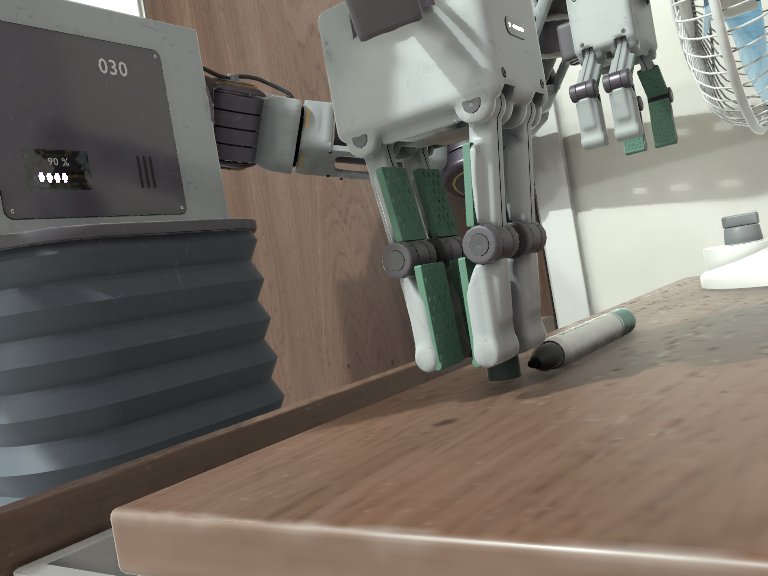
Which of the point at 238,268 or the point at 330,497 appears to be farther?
the point at 238,268

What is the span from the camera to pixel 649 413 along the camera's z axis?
0.238 meters

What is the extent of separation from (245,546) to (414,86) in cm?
18.9

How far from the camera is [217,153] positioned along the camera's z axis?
88.2 centimetres

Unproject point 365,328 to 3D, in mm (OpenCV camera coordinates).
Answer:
(-33, 71, 1273)

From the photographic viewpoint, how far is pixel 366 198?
124.2cm

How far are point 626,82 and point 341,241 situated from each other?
73.7 cm

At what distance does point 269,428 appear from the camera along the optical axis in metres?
0.530

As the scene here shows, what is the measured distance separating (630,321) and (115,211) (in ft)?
1.779

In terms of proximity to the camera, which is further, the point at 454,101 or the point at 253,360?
the point at 253,360

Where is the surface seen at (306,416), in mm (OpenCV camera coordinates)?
(-60, 100, 564)

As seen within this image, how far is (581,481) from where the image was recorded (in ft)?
0.593

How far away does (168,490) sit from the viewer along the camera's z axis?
248 millimetres

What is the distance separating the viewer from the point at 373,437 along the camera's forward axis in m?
0.276

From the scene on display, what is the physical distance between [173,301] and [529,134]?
0.458 metres

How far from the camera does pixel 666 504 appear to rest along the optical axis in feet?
0.511

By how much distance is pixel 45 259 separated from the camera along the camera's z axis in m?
0.599

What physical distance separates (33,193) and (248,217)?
0.730 metres

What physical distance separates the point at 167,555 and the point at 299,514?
5.4 centimetres

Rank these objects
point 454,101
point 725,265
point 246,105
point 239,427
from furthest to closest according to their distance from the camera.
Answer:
point 246,105 > point 725,265 > point 239,427 > point 454,101

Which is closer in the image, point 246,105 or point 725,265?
point 725,265

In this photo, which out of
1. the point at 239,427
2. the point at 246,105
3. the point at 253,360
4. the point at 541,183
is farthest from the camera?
the point at 541,183

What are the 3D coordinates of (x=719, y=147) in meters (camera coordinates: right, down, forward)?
(0.423, -0.177, 0.911)
